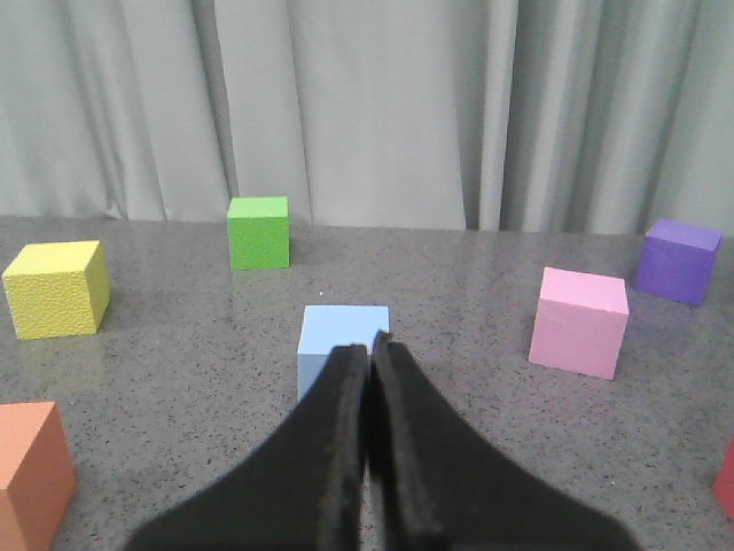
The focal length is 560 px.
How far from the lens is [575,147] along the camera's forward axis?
70.4cm

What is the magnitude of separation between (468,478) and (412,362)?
0.140 feet

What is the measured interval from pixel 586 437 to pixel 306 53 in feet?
1.631

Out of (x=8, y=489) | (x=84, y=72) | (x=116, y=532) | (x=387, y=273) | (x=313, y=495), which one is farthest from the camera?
(x=84, y=72)

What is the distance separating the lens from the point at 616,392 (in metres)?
0.418

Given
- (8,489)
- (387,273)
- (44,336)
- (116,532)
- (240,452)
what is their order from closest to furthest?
(8,489)
(116,532)
(240,452)
(44,336)
(387,273)

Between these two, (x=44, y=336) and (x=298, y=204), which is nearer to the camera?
(x=44, y=336)

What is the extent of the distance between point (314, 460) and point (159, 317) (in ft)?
1.533

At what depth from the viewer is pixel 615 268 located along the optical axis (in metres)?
0.617

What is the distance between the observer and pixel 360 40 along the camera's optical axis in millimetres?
638

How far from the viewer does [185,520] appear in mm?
58

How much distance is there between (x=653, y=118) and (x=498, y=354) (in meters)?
0.393

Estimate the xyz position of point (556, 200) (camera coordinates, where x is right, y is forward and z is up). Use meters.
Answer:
(0.244, 0.731, 0.064)

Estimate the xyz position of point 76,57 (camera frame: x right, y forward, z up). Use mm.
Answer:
(-332, 646, 218)

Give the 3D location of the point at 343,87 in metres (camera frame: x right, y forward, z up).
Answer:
(-0.029, 0.662, 0.191)

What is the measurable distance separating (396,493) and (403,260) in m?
0.552

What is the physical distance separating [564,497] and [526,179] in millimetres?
688

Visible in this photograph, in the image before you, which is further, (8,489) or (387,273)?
(387,273)

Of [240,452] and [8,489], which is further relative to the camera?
[240,452]

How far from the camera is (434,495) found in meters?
0.063

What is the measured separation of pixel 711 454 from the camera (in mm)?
363

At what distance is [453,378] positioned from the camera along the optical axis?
42.9 centimetres

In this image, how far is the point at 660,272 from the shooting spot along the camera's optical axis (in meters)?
0.550
